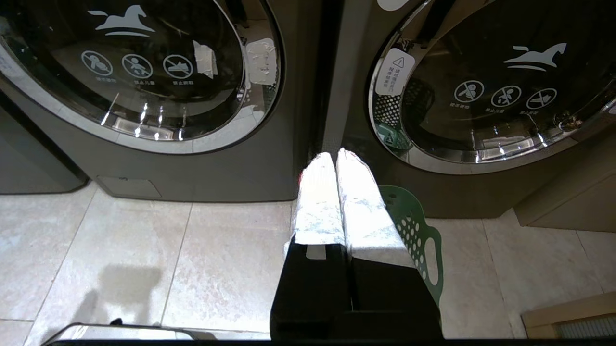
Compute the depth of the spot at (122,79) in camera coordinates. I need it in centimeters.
60.6
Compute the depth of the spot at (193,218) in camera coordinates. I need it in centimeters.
100.9
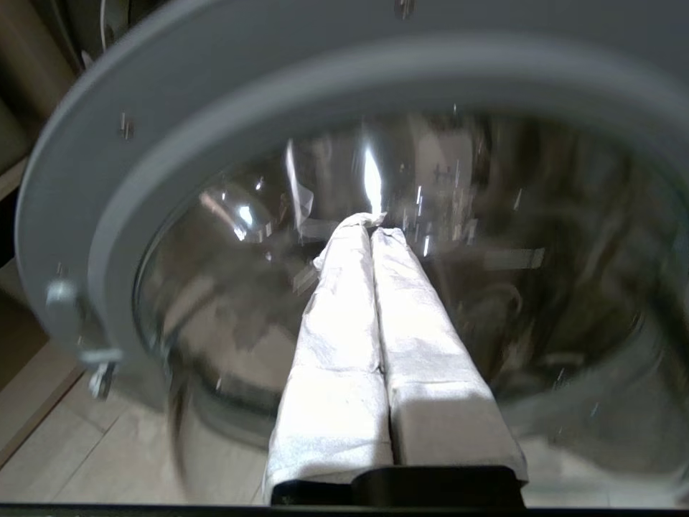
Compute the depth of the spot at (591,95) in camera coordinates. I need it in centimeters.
21.4
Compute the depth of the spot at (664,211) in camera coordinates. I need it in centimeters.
27.5
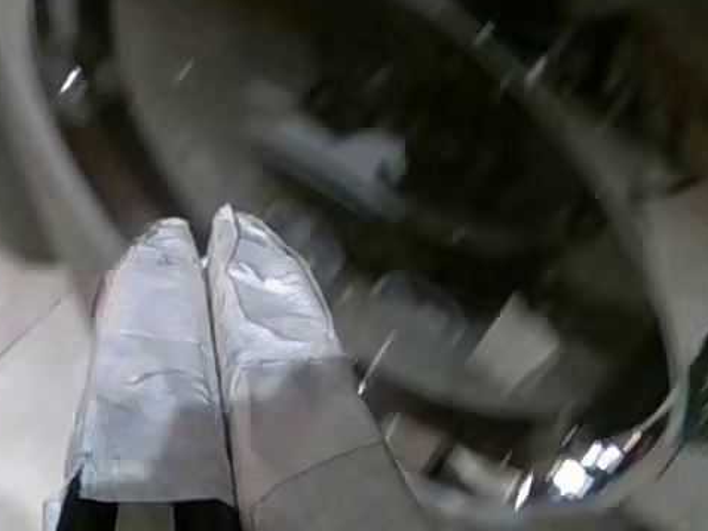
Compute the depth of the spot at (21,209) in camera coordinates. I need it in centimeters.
102.4
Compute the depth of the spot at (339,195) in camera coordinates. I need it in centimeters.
49.8
